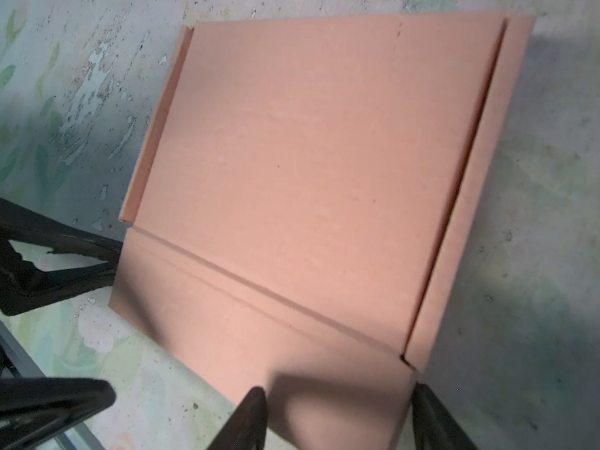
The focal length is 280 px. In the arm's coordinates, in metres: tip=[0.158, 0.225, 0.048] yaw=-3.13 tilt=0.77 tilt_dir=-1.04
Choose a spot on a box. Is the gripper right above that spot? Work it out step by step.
Box: pixel (315, 158)
Spot straight below the gripper: (331, 400)
Error right in the picture ≈ -0.003 m
Error up in the picture ≈ 0.078 m
Picture right, in the arm's axes = (cos(yaw), sin(yaw)) = (cos(-3.13), sin(-3.13)) = (-1.000, -0.012)
Picture up, in the arm's axes = (-sin(yaw), cos(yaw)) = (0.012, -1.000)
Move = error right × picture right + error up × picture up = -0.003 × (-1.000, -0.012) + 0.078 × (0.012, -1.000) = (0.004, -0.078) m
Target = tip + move = (0.158, 0.225) + (0.004, -0.078) = (0.162, 0.147) m
Distance to move = √(0.004² + (-0.078)²) = 0.078 m
Lined up (within 0.02 m)? 0.078 ≥ 0.02, so no
